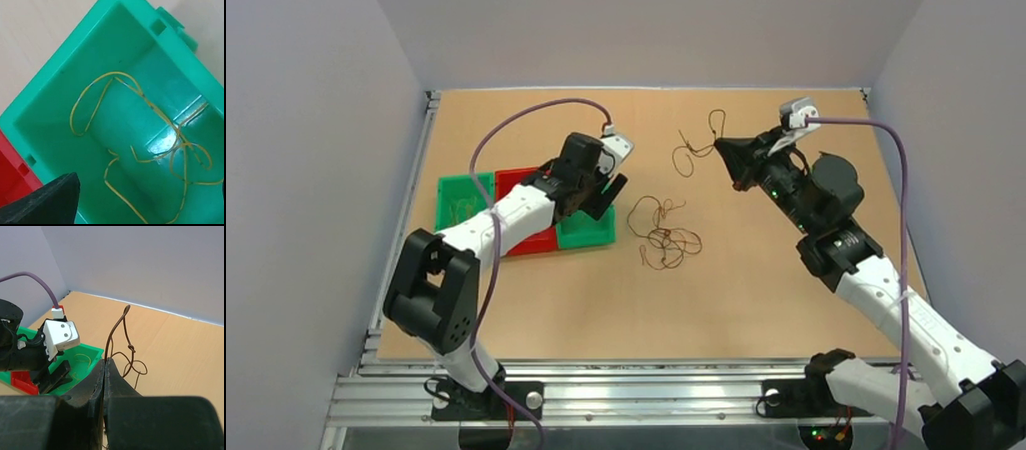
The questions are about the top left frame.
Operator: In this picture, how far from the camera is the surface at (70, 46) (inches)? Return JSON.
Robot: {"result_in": 7.5}
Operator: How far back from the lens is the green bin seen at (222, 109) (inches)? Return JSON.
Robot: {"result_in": 6.0}
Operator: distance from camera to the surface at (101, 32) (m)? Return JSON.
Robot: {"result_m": 0.189}
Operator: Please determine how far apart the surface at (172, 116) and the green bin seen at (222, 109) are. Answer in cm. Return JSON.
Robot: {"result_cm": 8.2}
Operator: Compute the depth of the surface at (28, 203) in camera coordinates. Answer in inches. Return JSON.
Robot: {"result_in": 4.2}
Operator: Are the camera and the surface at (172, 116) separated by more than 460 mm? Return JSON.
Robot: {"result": false}
